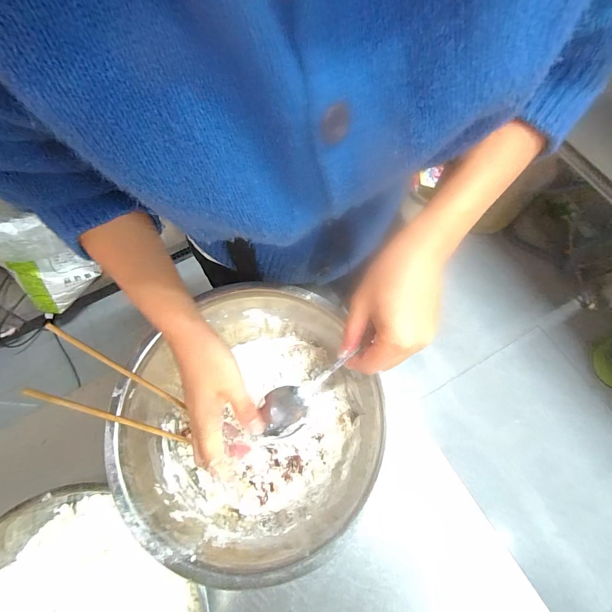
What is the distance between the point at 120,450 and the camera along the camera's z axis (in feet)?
0.996

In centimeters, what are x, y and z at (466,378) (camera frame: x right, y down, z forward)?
(61.0, 27.6, 120.0)

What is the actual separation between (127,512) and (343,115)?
35.5cm

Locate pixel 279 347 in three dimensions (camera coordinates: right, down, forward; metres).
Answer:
(-0.036, 0.056, 0.430)

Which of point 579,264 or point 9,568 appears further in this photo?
point 579,264

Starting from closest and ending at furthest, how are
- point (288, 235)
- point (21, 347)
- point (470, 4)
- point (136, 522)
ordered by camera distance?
1. point (470, 4)
2. point (288, 235)
3. point (136, 522)
4. point (21, 347)

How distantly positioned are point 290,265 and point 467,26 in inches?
9.93

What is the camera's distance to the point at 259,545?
1.002 feet

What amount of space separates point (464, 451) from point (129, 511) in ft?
3.696

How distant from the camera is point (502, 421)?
1155 millimetres

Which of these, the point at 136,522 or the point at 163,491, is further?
the point at 163,491

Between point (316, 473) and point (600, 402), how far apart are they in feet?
4.464

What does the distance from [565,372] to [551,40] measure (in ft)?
4.727

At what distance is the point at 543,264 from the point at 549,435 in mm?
650

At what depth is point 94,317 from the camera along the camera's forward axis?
1.257 m

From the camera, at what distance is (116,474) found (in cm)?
29.1

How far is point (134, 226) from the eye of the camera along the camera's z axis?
28.7 cm

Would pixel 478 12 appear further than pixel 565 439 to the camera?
No

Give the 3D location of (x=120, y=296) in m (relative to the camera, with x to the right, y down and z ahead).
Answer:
(-0.788, -0.040, 1.342)

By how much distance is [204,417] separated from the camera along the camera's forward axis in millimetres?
266

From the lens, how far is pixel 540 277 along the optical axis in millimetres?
1274

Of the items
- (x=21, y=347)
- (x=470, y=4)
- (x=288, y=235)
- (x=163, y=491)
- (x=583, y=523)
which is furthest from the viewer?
(x=21, y=347)

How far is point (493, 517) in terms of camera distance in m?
1.027
